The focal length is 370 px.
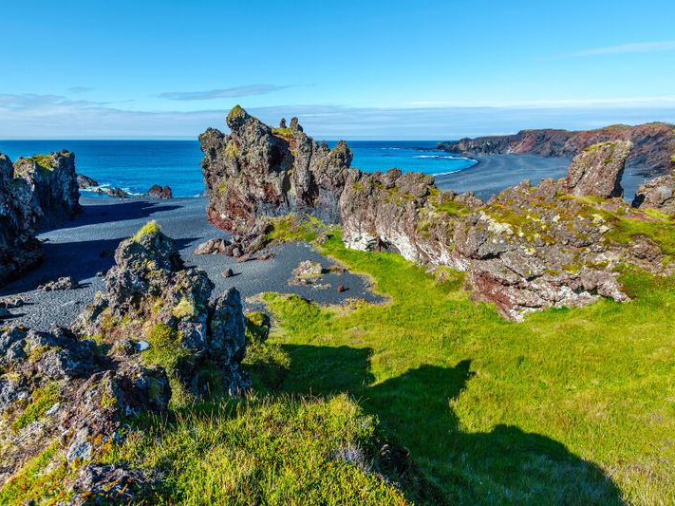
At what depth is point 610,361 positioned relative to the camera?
2292 cm

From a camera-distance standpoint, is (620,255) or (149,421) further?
(620,255)

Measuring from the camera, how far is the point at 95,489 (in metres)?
6.53

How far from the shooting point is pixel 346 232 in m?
66.3

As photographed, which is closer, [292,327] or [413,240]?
[292,327]

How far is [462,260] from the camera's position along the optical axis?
43.8 m

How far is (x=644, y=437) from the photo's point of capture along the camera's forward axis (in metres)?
16.5

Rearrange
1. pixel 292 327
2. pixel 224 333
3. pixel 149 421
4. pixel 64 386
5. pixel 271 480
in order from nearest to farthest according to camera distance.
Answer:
pixel 271 480
pixel 149 421
pixel 64 386
pixel 224 333
pixel 292 327

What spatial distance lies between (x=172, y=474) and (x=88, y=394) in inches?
156

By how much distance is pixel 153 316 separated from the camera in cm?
1955

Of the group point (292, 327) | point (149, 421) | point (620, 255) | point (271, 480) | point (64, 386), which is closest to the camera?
point (271, 480)

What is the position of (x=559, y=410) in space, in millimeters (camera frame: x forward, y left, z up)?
(19368, -11321, -8047)

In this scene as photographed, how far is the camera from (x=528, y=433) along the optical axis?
58.7 ft

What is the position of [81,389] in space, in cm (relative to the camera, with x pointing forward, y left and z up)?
(1043, 726, -387)

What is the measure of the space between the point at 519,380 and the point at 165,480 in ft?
72.0

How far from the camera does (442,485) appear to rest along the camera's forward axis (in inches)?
465

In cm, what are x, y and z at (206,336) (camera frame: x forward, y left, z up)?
(1898, 671, -427)

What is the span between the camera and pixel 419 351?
29808 millimetres

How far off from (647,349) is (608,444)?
978cm

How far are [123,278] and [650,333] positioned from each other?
105ft

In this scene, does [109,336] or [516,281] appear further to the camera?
[516,281]

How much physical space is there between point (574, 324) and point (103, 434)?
3027 cm

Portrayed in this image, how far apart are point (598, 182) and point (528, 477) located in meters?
39.4
